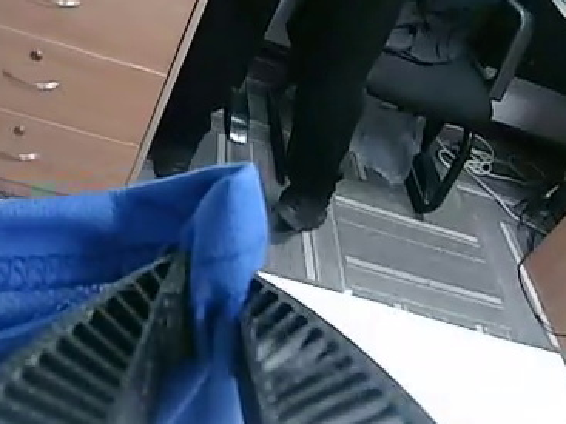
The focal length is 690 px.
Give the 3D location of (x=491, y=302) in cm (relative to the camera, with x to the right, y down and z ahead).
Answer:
(54.6, 23.7, 188.5)

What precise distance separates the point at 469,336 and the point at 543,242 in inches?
61.14

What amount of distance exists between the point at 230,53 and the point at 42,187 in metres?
0.516

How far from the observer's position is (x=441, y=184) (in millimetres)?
2023

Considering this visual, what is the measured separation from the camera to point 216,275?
0.127m

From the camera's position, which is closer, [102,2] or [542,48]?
[102,2]

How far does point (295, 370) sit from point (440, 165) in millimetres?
2066

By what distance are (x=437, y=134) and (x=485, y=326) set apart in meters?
0.624

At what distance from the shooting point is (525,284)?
6.570 feet

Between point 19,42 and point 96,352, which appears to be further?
point 19,42

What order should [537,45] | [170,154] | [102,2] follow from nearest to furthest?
[102,2] → [170,154] → [537,45]

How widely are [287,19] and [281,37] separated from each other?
2.65 inches

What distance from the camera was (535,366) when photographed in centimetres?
65.6

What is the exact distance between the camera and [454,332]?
644 mm

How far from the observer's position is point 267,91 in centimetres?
215.4

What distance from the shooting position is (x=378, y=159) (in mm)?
2100

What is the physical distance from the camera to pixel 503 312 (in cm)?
187.9

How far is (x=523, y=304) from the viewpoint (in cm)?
193.5

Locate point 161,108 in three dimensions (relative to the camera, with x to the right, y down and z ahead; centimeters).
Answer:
(-25.4, -21.5, 142.7)

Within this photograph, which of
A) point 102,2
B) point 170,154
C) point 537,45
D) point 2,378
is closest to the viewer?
point 2,378

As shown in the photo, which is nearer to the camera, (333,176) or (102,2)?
(102,2)

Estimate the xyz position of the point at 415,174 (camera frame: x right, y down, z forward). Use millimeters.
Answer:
(398, -112, 2116)

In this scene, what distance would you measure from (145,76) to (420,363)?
950mm
